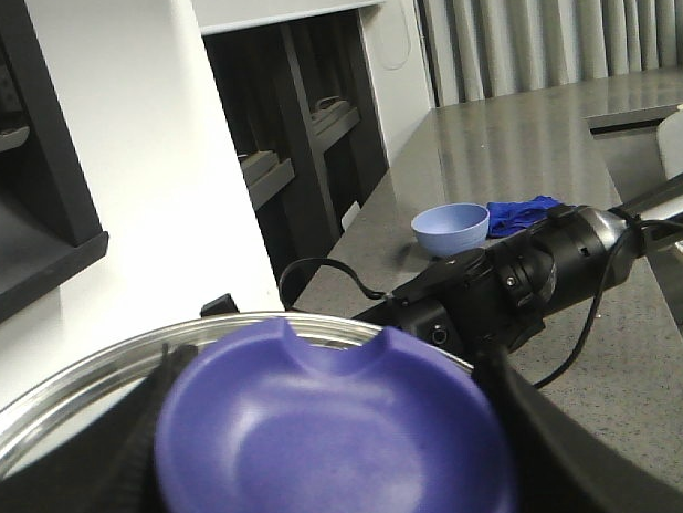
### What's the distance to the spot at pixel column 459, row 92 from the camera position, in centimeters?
259.0cm

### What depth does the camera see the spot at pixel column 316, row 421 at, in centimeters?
9.2cm

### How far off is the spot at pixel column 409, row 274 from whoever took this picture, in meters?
1.019m

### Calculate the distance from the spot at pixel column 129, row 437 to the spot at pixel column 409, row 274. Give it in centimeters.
95.6cm

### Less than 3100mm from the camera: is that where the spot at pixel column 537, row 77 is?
Yep

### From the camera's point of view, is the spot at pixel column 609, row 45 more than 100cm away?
Yep

